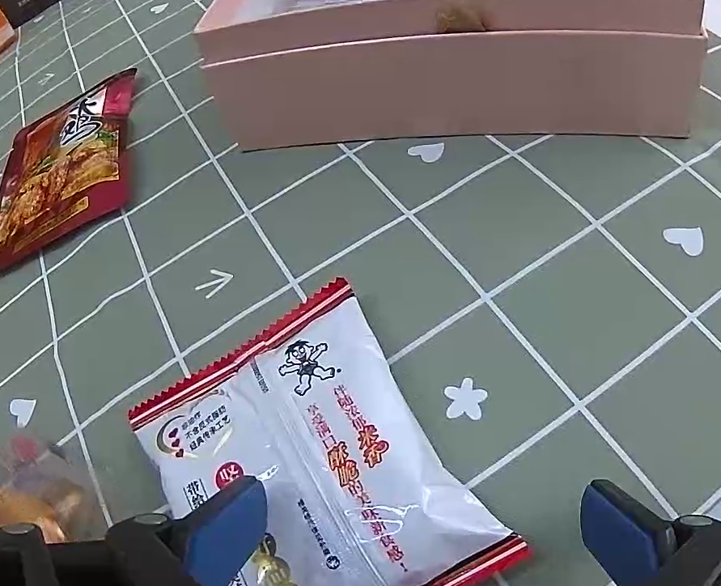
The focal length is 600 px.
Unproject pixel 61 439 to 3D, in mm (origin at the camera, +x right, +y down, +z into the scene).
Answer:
(-115, 53, 206)

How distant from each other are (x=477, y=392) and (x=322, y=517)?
60 mm

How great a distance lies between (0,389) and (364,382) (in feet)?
0.560

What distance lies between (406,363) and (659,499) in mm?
88

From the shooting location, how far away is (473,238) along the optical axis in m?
0.212

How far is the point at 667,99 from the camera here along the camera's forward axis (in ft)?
0.667

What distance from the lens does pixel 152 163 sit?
0.287 meters

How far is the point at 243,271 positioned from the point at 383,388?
8.3 cm

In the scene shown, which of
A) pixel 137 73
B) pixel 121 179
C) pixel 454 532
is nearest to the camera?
pixel 454 532

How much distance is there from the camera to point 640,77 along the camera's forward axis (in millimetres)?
198

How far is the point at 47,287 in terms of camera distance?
0.848 ft

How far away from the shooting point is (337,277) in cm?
20.2

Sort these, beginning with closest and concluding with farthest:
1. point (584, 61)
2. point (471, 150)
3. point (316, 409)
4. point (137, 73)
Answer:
point (316, 409), point (584, 61), point (471, 150), point (137, 73)

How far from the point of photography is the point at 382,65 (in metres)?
0.219

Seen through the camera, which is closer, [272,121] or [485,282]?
[485,282]

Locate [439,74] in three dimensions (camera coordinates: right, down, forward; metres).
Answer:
(0.029, -0.083, 0.218)

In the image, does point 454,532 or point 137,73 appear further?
point 137,73

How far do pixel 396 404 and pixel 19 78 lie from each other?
1.412ft

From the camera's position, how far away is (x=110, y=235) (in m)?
0.264

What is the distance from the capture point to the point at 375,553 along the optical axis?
147mm

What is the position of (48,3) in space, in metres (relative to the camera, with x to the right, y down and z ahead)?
(-0.324, -0.300, 0.508)

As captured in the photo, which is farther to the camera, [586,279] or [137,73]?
[137,73]

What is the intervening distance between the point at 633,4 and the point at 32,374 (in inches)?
10.72
